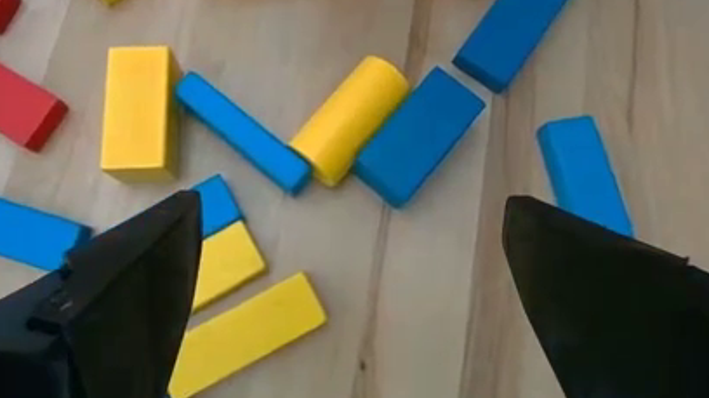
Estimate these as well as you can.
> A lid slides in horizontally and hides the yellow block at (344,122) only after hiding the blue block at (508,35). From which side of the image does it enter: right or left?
Right
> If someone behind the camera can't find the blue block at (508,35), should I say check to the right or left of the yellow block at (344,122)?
Right
